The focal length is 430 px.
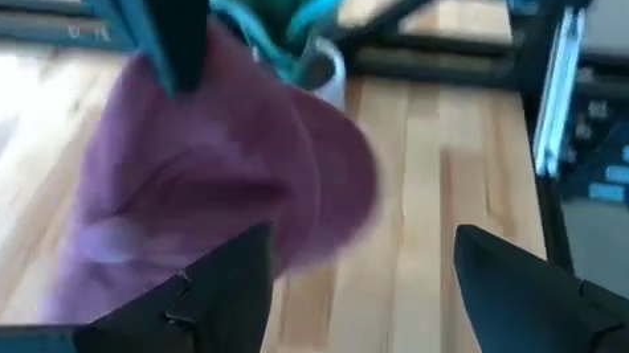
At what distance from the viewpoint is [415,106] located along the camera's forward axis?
0.47 m

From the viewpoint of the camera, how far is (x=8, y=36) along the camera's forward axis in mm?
552

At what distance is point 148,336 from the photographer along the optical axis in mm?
57

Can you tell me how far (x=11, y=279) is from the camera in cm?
37.5

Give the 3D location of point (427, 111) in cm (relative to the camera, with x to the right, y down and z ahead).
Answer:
(12.5, -7.2, 46.6)

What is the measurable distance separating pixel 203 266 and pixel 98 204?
0.09 m

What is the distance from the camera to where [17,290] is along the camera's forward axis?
1.212 feet

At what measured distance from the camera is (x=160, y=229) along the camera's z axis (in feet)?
0.52

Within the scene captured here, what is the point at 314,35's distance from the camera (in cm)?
34.9

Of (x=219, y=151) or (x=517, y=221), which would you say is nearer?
(x=219, y=151)

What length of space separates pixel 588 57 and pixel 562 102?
0.341 feet

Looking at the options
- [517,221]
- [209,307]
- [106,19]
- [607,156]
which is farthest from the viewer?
[607,156]

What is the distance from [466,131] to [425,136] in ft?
0.15

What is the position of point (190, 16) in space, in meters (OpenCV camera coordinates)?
(-0.040, -0.052, 0.141)

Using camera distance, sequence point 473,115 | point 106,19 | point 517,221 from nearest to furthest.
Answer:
point 106,19, point 517,221, point 473,115

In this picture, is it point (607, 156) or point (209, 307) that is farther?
point (607, 156)

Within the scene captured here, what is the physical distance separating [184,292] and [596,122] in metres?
0.55

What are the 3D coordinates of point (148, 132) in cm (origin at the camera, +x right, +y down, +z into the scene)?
(-5.6, -1.5, 15.0)

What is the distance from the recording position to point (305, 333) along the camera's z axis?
340 millimetres

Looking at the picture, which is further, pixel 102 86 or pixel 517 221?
pixel 102 86

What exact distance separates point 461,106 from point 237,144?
369mm

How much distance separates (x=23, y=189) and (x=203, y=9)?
380 mm

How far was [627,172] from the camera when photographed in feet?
1.75
